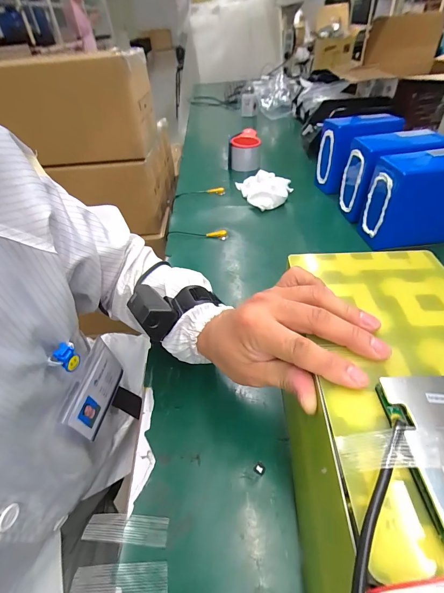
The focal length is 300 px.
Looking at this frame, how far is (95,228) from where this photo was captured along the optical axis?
1.097 feet

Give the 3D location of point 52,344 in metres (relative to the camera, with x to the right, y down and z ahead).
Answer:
(-0.162, 0.046, 0.288)

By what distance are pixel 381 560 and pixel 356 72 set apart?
1.430 meters

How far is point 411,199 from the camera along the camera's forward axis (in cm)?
47.7

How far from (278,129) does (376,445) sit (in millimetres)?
1515

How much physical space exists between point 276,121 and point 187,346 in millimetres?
1419

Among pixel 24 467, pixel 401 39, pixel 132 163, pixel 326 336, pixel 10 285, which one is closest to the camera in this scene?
pixel 326 336

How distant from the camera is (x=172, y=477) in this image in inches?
11.42

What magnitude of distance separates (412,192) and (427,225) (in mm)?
73

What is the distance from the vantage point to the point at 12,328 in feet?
0.782

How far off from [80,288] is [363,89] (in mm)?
1299

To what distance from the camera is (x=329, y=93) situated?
124.2 centimetres

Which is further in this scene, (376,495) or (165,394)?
(165,394)

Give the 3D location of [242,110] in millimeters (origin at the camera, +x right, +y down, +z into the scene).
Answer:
(105, -938, 1520)

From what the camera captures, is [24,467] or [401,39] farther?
[401,39]

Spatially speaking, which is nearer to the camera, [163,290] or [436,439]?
[436,439]

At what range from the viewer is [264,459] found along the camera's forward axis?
0.984ft

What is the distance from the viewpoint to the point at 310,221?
649 millimetres

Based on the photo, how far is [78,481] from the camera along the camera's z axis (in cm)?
34.4

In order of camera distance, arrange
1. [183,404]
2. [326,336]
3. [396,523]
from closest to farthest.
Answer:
[396,523]
[326,336]
[183,404]

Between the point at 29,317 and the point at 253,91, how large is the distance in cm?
156.7

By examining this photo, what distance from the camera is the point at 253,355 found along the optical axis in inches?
9.02

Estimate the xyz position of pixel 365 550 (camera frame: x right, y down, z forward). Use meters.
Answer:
(0.065, 0.115, 0.136)
